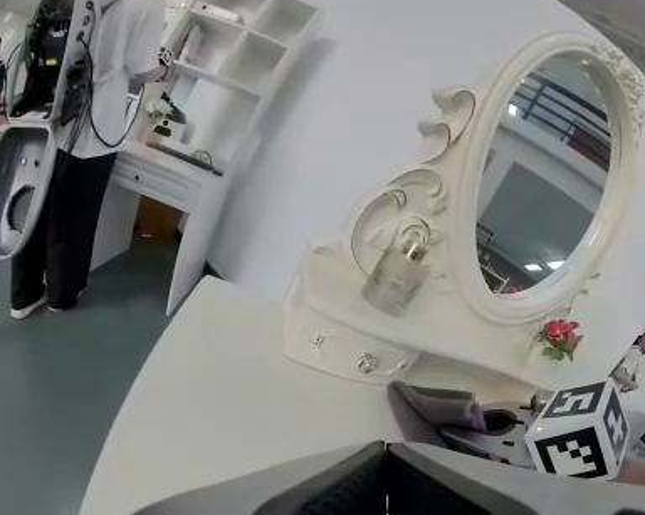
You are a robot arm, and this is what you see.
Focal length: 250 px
distance from camera to the cloth at pixel (452,413) in centimetres? Reply in plain English.
Roughly 21.6cm.

Tell me if the spot at pixel (157,239) is beyond 100cm from the camera.
Yes.

Report the depth value at the spot at pixel (146,324). Measure in centimetres. Reply in plain English.
Approximately 126.3cm.

